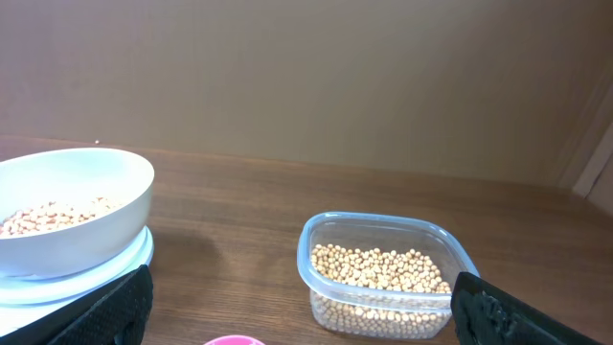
[INFO] the bowl @ x=73, y=175 left or right of hand: Left.
[INFO] depth to the bowl @ x=73, y=175: 35.7 cm.
